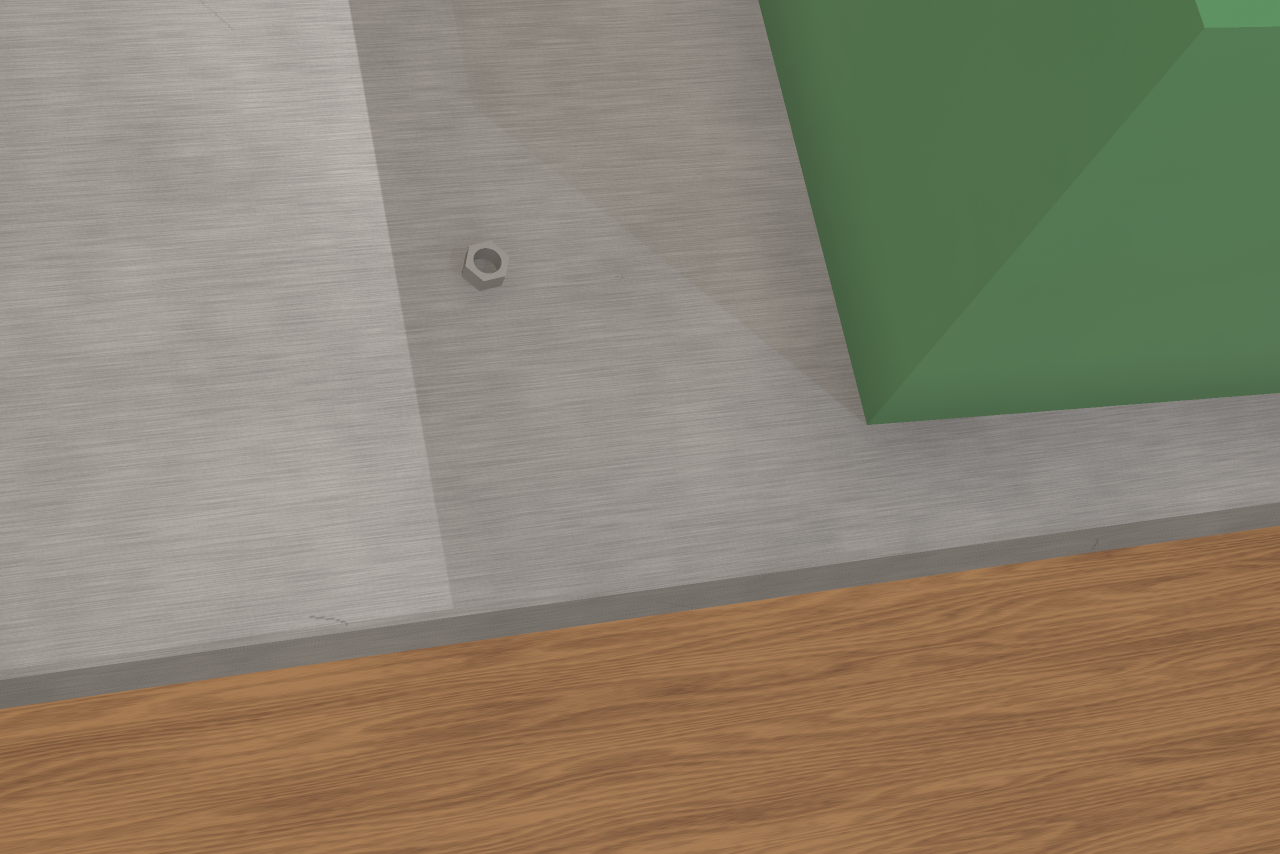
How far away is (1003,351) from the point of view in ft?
2.165

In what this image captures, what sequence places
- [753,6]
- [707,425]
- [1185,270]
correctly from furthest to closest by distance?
1. [753,6]
2. [707,425]
3. [1185,270]

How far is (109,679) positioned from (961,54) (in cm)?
29.6

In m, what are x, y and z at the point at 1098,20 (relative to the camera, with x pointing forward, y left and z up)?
(0.546, -0.114, 0.101)

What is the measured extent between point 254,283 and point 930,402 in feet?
0.696

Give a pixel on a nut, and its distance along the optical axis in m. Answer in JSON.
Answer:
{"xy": [488, 254], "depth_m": 0.680}

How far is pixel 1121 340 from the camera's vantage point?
26.40 inches

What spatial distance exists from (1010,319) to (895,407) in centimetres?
6.0

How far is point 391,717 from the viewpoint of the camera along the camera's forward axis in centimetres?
128.3

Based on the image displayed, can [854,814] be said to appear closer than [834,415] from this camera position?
No

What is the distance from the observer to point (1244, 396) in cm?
73.9

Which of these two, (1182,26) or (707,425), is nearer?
(1182,26)

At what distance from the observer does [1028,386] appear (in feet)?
2.267

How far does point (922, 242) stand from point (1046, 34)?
9.3cm

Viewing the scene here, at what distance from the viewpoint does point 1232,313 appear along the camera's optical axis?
2.192 feet

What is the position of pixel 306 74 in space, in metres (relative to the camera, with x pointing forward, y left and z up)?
(0.694, 0.106, 0.112)

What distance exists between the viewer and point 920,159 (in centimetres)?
64.5

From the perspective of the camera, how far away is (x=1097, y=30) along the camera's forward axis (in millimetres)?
547
